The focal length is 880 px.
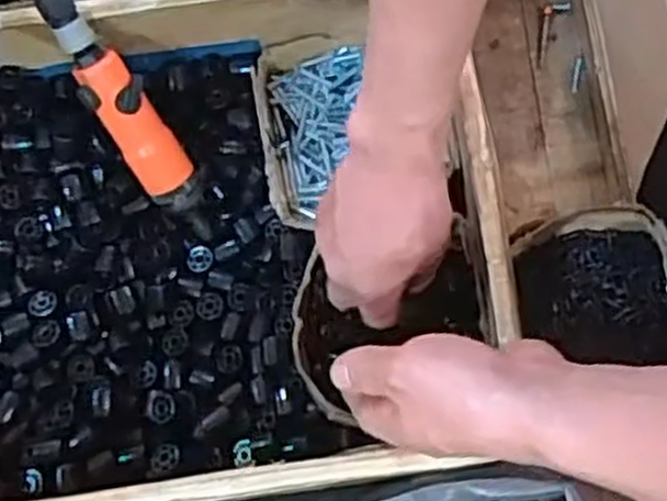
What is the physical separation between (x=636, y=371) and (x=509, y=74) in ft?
1.47

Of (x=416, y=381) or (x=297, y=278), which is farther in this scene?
(x=297, y=278)

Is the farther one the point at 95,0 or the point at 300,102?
the point at 300,102

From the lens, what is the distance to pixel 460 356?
0.46m

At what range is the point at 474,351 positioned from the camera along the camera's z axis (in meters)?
0.47

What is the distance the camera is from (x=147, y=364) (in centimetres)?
70.7

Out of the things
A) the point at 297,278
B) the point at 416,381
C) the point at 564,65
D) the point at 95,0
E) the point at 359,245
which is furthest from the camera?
the point at 564,65

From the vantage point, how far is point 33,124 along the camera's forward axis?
27.58 inches

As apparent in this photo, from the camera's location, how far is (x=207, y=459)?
2.229 feet

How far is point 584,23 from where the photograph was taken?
31.15 inches

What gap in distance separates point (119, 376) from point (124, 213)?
0.13 meters

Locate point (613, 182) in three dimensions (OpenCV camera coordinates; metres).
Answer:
(0.250, -0.061, 0.770)

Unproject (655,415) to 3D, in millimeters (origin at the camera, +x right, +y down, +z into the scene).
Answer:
(147, 74, 406)

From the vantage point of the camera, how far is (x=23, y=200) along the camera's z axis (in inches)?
27.98

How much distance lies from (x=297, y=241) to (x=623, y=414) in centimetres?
33.7

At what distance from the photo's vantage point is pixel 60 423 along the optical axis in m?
0.69

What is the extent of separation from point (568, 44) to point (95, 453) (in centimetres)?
54.9

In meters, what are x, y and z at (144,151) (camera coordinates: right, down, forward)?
(-0.143, -0.077, 0.673)

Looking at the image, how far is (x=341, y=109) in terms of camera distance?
73.0 centimetres

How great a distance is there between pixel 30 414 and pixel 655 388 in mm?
473

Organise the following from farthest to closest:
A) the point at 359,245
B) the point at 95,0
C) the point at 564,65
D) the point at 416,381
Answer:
the point at 564,65
the point at 95,0
the point at 359,245
the point at 416,381

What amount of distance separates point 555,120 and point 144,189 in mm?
378
